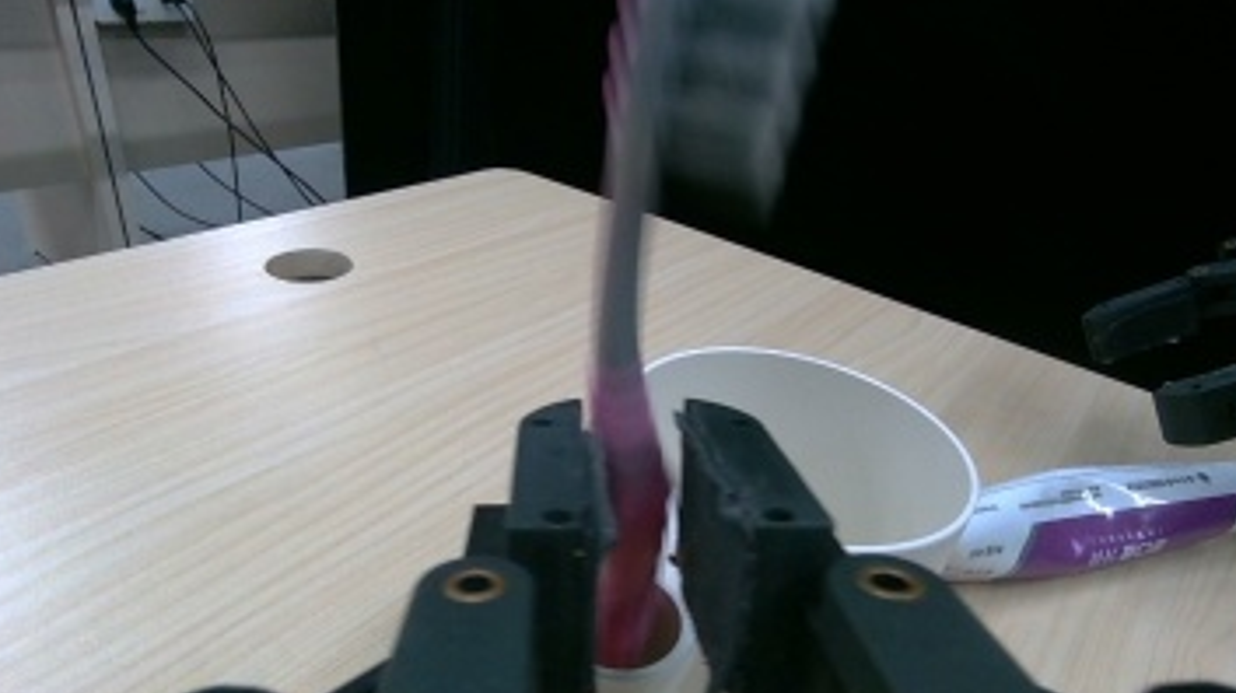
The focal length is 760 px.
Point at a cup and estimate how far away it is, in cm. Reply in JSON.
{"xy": [880, 460], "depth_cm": 18.7}
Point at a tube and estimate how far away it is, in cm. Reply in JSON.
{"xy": [1066, 523], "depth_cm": 26.6}
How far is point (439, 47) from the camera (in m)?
1.150
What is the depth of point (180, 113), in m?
1.453
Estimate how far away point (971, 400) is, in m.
0.382
